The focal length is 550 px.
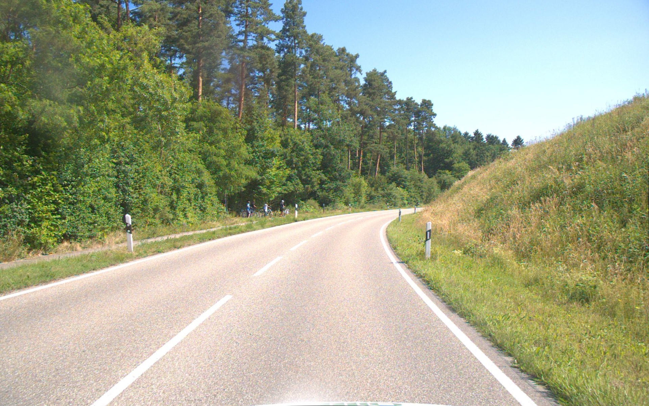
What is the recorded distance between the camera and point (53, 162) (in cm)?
1721

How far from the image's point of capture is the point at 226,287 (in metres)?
9.42

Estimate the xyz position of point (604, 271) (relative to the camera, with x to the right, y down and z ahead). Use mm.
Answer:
(4216, 1054, 8387)

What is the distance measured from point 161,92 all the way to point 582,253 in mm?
20950

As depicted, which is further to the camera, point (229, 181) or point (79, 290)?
point (229, 181)

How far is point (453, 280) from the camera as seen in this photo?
9.65 metres

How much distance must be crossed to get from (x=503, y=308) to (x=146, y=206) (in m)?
20.7

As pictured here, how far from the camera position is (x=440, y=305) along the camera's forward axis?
827 centimetres

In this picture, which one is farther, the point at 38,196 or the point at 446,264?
the point at 38,196

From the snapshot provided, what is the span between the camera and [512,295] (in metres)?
8.75

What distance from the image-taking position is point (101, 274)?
35.1 ft

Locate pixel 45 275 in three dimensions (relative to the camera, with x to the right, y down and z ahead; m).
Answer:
(-5.10, 1.29, 9.78)

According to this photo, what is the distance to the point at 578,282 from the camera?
29.0 ft

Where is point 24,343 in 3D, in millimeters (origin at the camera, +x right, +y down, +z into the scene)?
(-3143, 1409, 5621)

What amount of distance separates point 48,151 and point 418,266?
12052 mm

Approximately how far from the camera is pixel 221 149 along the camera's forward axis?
40.6 meters

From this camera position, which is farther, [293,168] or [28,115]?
[293,168]

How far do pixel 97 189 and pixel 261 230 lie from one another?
8608 millimetres

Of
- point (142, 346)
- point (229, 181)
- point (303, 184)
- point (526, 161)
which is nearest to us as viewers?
point (142, 346)

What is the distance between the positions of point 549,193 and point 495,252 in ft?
15.6

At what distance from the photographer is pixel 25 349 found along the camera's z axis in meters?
5.37

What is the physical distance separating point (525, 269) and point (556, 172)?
604 centimetres

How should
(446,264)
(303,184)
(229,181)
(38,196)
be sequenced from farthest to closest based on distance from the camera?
(303,184)
(229,181)
(38,196)
(446,264)
